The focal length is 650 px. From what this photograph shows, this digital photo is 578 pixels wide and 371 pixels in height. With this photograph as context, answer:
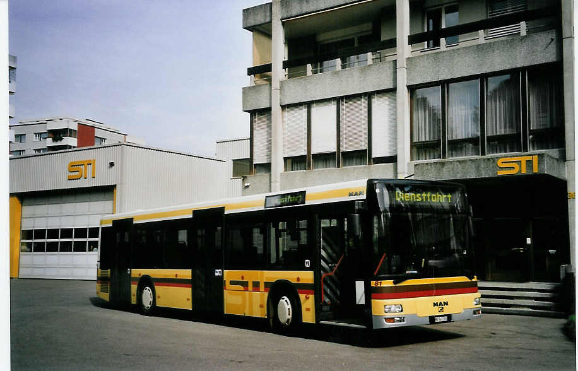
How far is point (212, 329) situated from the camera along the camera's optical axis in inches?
535

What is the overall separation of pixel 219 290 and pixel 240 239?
1.34 m

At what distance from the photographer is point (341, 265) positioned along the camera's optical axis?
1156cm

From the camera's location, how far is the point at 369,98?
814 inches

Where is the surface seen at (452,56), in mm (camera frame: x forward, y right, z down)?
(19016, 4814, -3794)

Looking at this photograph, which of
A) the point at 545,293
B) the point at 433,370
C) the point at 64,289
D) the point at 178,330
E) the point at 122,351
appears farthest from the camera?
the point at 64,289

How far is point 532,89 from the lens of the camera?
1753cm

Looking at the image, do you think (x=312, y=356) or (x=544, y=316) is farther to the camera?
(x=544, y=316)

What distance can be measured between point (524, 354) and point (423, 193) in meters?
3.00

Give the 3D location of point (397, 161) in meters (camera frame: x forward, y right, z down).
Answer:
(19.88, 3.33, -0.75)

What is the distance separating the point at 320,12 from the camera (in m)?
22.0

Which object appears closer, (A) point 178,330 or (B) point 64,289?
(A) point 178,330

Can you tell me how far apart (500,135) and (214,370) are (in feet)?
40.0

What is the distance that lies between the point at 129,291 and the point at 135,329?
412 cm

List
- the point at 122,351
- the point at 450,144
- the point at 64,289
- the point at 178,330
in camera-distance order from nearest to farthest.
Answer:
1. the point at 122,351
2. the point at 178,330
3. the point at 450,144
4. the point at 64,289

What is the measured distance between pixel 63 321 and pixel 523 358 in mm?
10094

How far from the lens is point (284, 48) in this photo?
23.3 meters

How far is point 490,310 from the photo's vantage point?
15977 millimetres

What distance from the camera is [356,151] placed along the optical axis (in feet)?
68.4

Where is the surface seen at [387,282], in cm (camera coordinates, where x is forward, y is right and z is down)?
(1032, 157, 155)

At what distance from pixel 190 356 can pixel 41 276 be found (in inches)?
966

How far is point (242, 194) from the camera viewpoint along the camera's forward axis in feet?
77.2

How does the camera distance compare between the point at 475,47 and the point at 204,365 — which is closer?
the point at 204,365
